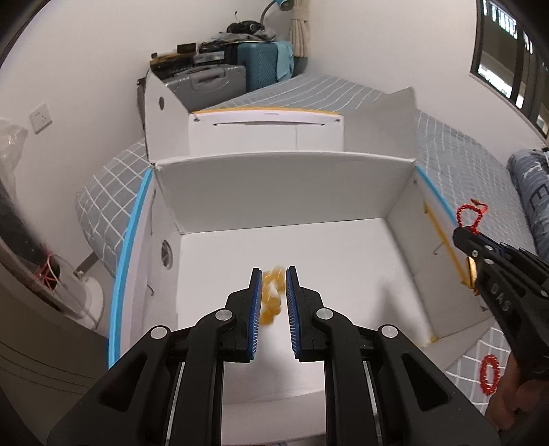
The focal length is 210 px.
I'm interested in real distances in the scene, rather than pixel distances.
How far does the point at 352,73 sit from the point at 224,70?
0.742m

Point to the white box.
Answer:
(343,261)

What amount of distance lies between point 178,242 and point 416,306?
0.336 meters

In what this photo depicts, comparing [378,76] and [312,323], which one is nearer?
[312,323]

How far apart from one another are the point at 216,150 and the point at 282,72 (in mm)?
889

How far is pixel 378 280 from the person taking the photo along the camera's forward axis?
0.827 ft

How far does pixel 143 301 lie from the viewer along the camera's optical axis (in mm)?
139

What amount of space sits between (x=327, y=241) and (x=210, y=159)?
187 mm

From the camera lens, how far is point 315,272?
0.256m

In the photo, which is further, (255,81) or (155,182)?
(255,81)

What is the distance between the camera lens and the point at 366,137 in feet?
1.157

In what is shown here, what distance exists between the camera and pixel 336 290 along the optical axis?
9.51 inches

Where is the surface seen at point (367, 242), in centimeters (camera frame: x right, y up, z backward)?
(13.9, -2.5, -29.1)

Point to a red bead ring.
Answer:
(489, 374)

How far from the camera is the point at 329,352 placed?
6.2cm

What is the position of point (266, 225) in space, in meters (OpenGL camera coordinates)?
(-0.009, 0.000, -0.292)

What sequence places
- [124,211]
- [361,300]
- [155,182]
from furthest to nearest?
[124,211] → [361,300] → [155,182]

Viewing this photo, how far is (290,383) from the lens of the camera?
0.173 m

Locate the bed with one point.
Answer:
(456, 151)

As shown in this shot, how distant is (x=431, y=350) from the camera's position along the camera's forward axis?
18.3 cm
